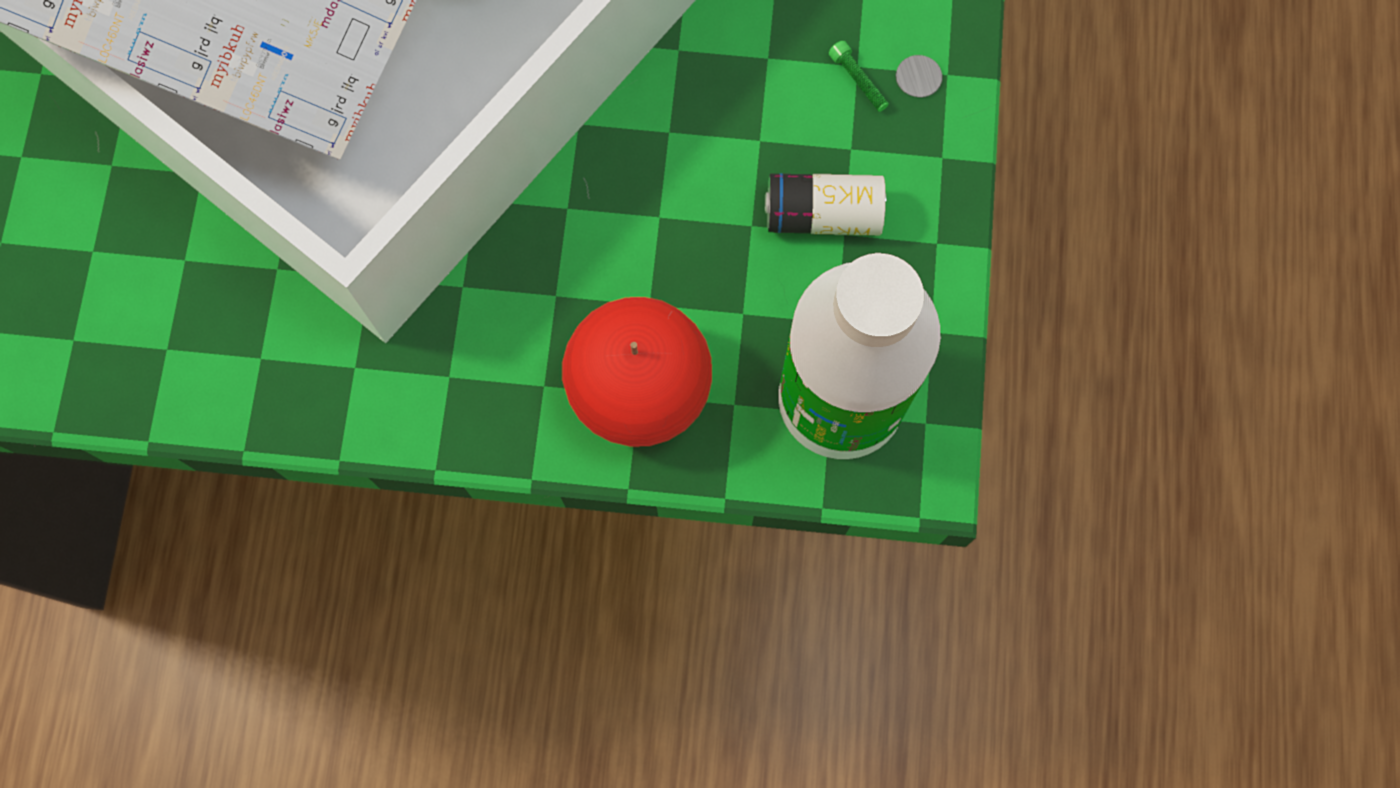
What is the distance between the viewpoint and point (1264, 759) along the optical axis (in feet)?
4.458

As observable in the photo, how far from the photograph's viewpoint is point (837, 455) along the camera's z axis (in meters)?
0.628

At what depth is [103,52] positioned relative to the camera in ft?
1.870

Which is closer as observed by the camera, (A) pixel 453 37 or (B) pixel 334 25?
(B) pixel 334 25

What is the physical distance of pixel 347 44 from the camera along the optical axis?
59.2 centimetres

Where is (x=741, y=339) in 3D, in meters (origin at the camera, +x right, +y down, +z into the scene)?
(0.018, -0.024, 0.648)

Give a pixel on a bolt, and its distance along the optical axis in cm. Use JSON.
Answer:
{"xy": [857, 74], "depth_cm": 67.4}

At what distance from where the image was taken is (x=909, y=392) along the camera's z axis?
0.546 m

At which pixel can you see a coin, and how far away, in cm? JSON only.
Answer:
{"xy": [918, 76], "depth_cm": 67.9}

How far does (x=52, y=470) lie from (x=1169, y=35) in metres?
1.170

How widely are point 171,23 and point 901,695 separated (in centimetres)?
98.8

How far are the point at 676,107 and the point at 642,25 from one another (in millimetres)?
41

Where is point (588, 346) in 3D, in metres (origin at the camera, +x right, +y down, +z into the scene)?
(-0.045, -0.019, 0.593)

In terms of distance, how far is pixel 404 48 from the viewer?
681 mm

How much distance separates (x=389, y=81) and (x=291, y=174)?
2.44 inches

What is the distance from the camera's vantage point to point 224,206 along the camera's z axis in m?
0.642

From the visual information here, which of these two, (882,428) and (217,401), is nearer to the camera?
(882,428)

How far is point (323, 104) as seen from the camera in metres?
0.602

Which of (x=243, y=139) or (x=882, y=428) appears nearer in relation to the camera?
(x=882, y=428)
